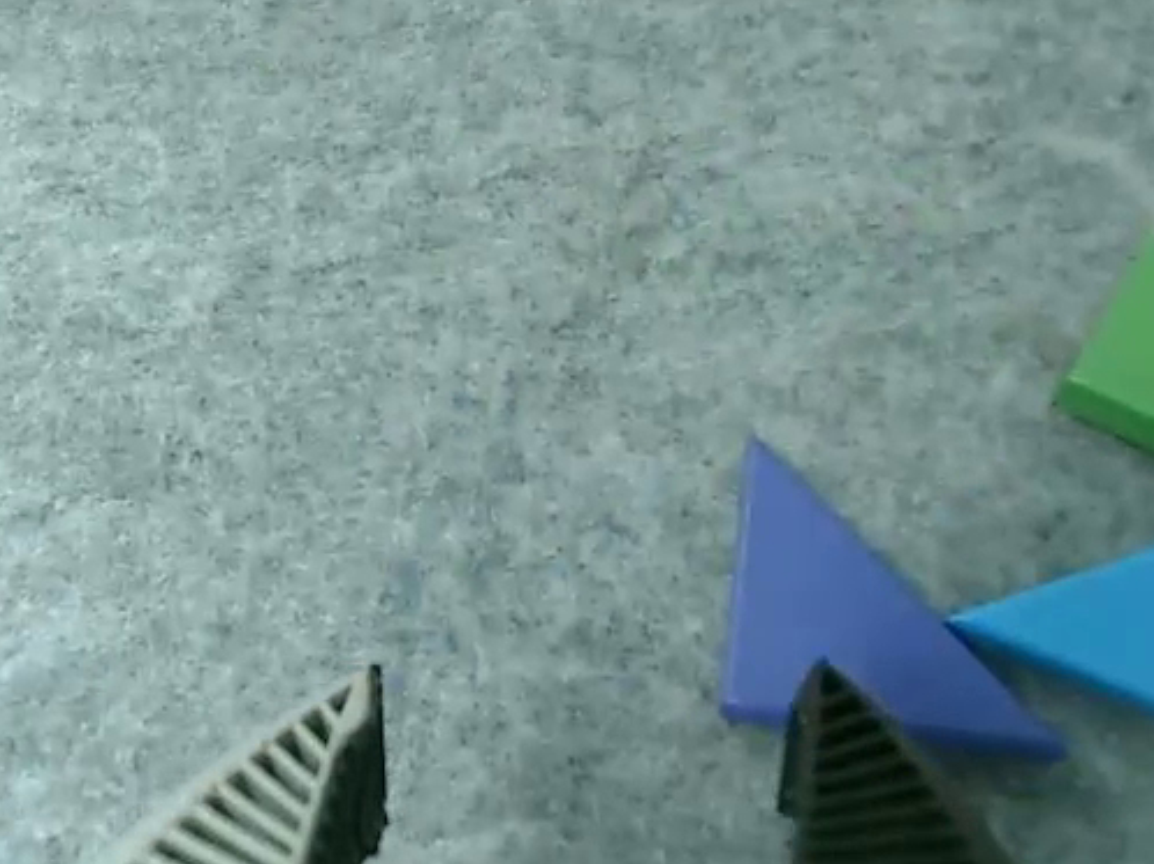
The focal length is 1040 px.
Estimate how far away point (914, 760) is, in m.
0.103
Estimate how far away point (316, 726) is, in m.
0.112
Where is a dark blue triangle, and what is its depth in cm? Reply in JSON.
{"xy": [830, 598], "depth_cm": 14.6}
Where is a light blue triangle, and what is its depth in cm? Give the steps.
Location: (1131, 624)
Edges: (1092, 568), (1140, 708)
Size in pixels = √((1140 - 1092)² + (708 - 568)²) = 148 px
Real size ≈ 1.9 cm
Depth = focal length · real size / size in pixels = 1040 · 1.9 / 148 = 13.4 cm
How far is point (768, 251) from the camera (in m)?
0.176
